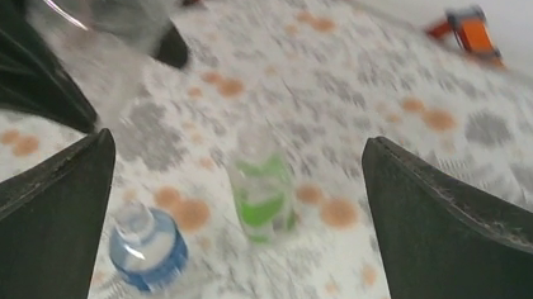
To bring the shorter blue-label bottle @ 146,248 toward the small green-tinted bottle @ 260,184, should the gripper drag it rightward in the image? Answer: yes
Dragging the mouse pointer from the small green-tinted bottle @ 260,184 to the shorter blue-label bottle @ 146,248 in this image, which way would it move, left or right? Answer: left
